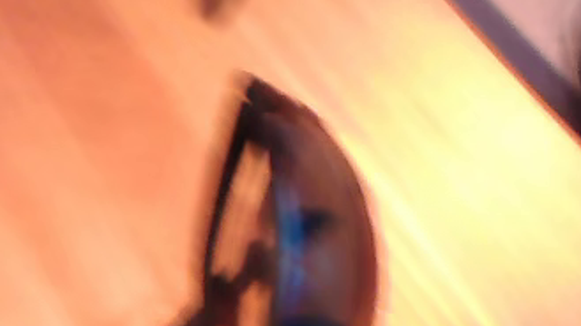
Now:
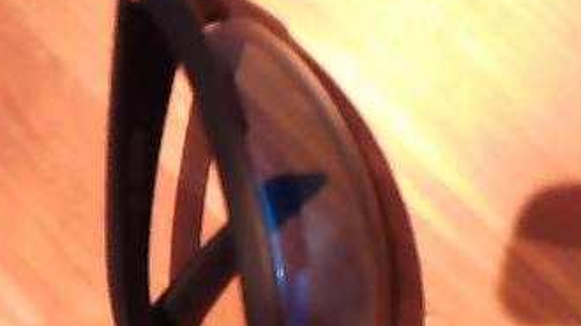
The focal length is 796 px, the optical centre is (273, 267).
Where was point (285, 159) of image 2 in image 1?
[315, 201]
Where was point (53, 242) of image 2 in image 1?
[171, 244]
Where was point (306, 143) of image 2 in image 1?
[329, 195]
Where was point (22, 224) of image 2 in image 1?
[154, 231]
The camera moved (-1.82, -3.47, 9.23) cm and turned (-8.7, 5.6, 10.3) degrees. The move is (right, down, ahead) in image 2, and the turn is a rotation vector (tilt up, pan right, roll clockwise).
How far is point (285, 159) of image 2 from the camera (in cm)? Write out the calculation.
Same point in image 1: (315, 201)
Lens distortion: small
Without the rotation = (315, 201) rotated by (8.7, -5.6, -10.3) degrees = (214, 78)
Disparity in y = 78 - 159 = -81 px
Pixels from centre = 78 - 267 = -189 px
Depth = (focal length * move down - pixels from centre * move ahead) / disparity = (796 * (-3.47) - (-189) * 9.23) / (-81) = (-2762.12 - (-1744.47)) / (-81) = -1017.65 / (-81) = 12.6 cm
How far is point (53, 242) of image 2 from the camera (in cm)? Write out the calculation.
Same point in image 1: (171, 244)
Lens distortion: small
Without the rotation = (171, 244) rotated by (8.7, -5.6, -10.3) degrees = (75, 147)
Disparity in y = 147 - 242 = -95 px
Pixels from centre = 147 - 267 = -120 px
Depth = (focal length * move down - pixels from centre * move ahead) / disparity = (796 * (-3.47) - (-120) * 9.23) / (-95) = (-2762.12 - (-1107.6)) / (-95) = -1654.52 / (-95) = 17.4 cm
